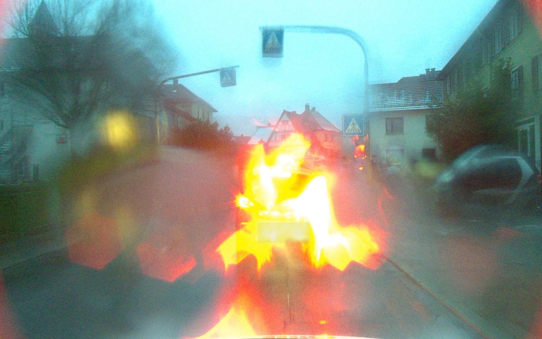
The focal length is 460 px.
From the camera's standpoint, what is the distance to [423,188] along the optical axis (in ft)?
69.6

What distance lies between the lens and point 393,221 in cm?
1169

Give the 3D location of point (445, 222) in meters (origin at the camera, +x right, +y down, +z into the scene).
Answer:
(4.15, 1.29, 11.09)

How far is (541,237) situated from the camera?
28.1 feet

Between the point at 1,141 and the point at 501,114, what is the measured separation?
28031mm

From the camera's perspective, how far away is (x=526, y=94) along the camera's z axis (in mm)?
18061

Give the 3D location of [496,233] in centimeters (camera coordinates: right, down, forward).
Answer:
(446, 129, 920)

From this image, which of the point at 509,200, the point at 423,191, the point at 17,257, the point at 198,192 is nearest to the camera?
the point at 17,257

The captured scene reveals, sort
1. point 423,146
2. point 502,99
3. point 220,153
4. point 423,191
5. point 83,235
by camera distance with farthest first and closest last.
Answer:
point 423,146 → point 220,153 → point 423,191 → point 502,99 → point 83,235

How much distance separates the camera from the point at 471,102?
57.8ft

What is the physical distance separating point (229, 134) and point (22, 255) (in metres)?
28.9

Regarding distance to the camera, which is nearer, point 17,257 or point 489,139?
point 17,257

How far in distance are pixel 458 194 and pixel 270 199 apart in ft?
22.9

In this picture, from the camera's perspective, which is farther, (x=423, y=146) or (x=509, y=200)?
(x=423, y=146)

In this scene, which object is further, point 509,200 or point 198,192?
point 198,192

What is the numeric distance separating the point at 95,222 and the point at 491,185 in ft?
33.6

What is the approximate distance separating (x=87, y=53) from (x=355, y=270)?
45.5 ft

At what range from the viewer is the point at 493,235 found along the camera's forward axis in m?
9.07

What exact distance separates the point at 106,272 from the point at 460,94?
49.8 feet

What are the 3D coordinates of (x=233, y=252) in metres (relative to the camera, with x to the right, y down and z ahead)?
(-0.66, 1.29, 7.17)

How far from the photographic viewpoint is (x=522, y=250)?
760cm

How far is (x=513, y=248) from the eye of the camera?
7.76m

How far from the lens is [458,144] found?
1919 centimetres
